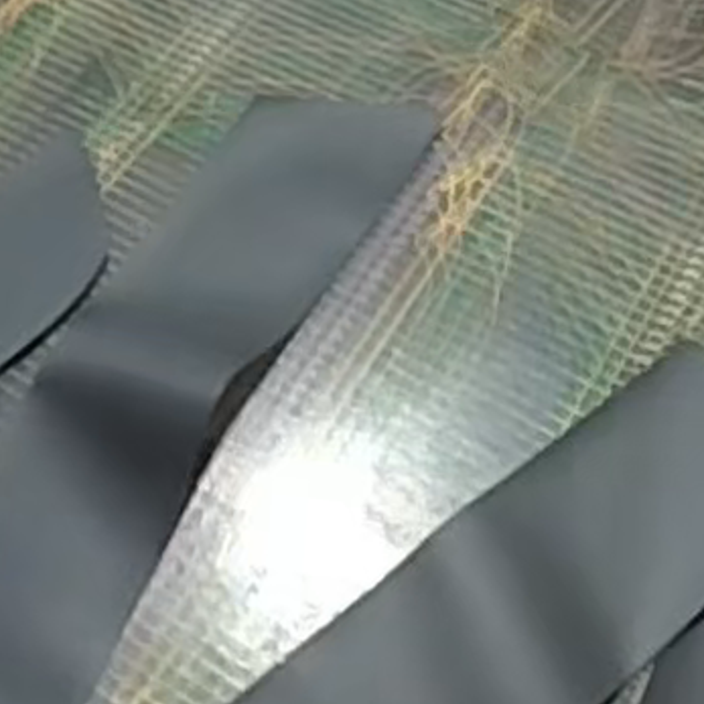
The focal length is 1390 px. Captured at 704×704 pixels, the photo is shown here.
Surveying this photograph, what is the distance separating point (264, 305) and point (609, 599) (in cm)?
25.5

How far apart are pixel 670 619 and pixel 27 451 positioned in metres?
0.349

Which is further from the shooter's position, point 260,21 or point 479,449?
point 260,21

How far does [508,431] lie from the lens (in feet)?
2.581

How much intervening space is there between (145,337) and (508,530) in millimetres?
233

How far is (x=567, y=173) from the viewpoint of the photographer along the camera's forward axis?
34.52 inches

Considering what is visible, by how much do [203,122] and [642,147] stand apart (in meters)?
0.281

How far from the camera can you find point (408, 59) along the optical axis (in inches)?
36.52

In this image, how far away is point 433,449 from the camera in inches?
30.63

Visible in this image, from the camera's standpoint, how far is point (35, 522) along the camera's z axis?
75.2 centimetres

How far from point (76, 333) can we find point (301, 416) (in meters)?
0.144

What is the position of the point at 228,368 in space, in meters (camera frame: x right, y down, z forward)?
(-0.071, 0.009, 0.801)

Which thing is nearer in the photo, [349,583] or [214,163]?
[349,583]

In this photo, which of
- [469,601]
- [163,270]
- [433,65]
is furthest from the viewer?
[433,65]

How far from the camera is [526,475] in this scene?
769 mm

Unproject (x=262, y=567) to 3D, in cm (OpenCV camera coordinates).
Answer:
(-4.7, 11.1, 73.8)

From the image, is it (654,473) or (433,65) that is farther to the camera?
(433,65)

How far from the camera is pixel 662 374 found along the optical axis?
0.799m

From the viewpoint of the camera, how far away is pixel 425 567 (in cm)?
74.3

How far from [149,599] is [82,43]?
405 mm

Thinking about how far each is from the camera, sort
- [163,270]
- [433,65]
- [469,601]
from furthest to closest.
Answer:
[433,65]
[163,270]
[469,601]

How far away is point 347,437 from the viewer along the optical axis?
30.67 inches

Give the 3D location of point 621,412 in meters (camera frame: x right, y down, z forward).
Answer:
(0.147, 0.032, 0.784)
